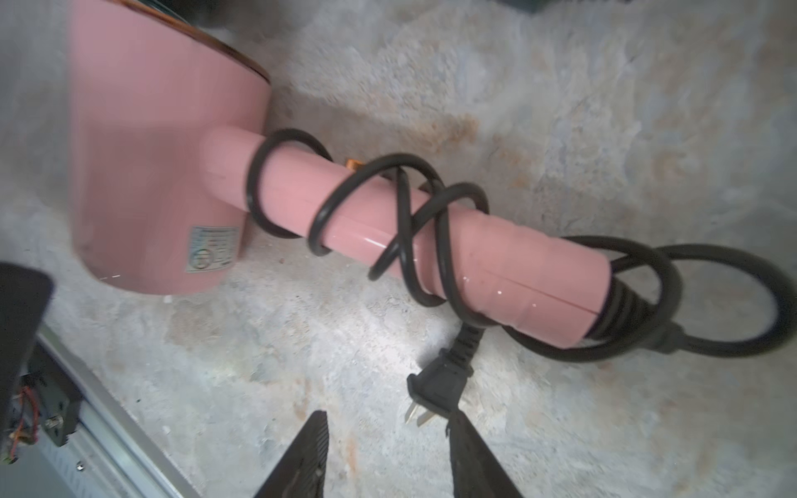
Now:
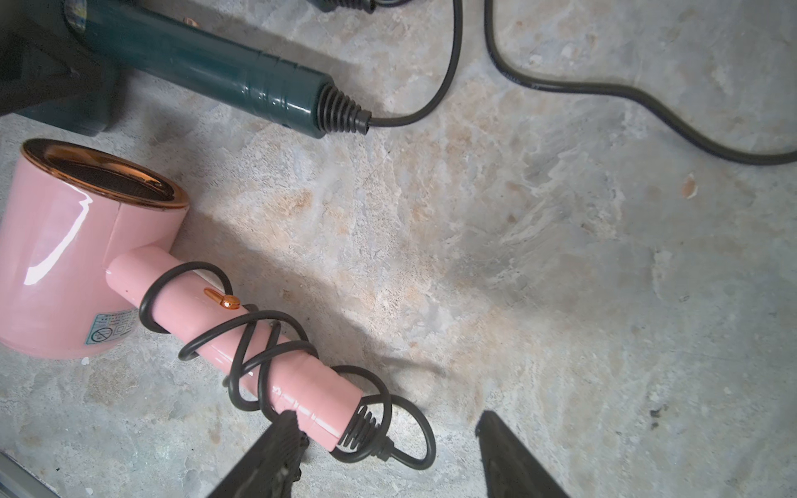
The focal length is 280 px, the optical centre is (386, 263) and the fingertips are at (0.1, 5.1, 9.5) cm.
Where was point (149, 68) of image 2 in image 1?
out of view
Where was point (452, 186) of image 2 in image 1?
[751, 126]
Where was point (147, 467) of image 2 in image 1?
[223, 423]
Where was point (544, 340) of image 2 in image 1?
out of view
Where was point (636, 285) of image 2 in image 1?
out of view
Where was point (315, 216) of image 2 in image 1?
[477, 157]
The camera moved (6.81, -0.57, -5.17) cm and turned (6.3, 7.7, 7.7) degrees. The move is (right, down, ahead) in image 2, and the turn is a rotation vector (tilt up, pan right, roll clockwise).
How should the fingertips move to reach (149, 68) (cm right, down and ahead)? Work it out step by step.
Match in image 1: out of view, so can't triangulate
Depth by eye ≈ 17.7 cm
Right of the camera ≈ -15.0 cm
Down from the camera ≈ -11.6 cm
From the fingertips = (right, down, depth) − fingertips = (-15.0, -11.6, 17.7) − (0.1, 5.1, 9.5) = (-15.1, -16.7, 8.2) cm
Between the fingers? no
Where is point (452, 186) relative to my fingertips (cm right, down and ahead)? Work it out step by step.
Match in image 1: (751, 126)
Lens distortion: small
Without the rotation = (751, 126) rotated by (-6.3, -7.7, -7.7) degrees = (636, 142)
Parallax in x = 636 − 452 = 184 px
Pixels from centre = 636 − 386 = 250 px
Depth = (focal length × move right − pixels from centre × move ahead) ÷ parallax = (280 × 6.81 − 250 × (-5.17)) ÷ 184 = (1906.8 − (-1292.5)) ÷ 184 = 3199.3 ÷ 184 = 17.4 cm
Right of the camera ≈ 4.1 cm
Down from the camera ≈ -4.5 cm
From the fingertips = (right, down, depth) − fingertips = (4.1, -4.5, 17.4) − (0.1, 5.1, 9.5) = (4.0, -9.6, 7.9) cm
Between the fingers? no
